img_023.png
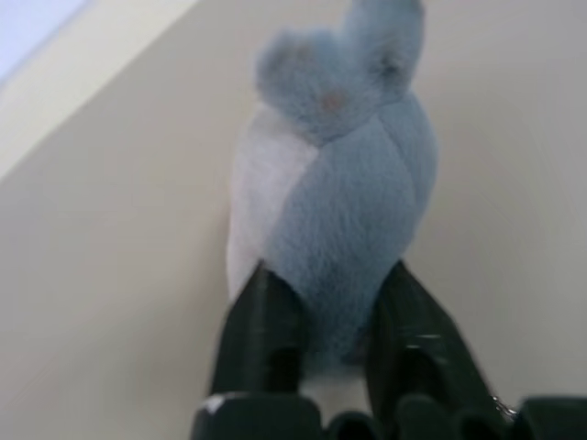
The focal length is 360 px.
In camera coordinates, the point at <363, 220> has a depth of 67 millimeters.
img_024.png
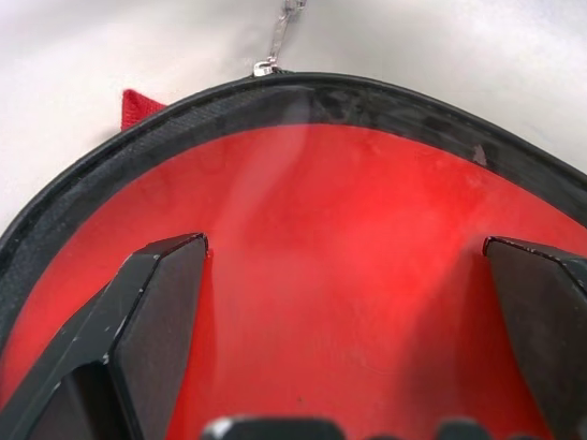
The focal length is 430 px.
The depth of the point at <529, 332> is 83 millimeters.
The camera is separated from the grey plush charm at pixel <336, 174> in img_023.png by 68 millimeters.
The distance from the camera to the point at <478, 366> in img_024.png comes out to 91 millimeters.
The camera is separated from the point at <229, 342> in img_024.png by 96 millimeters.
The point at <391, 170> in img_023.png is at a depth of 69 millimeters.
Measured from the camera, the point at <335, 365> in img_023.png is 73 millimeters away.
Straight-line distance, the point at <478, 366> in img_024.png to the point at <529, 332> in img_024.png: 14 millimeters.
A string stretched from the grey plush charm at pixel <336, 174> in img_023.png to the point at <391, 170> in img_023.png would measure 11 millimeters.
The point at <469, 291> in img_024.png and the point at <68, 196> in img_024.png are 99 millimeters apart.
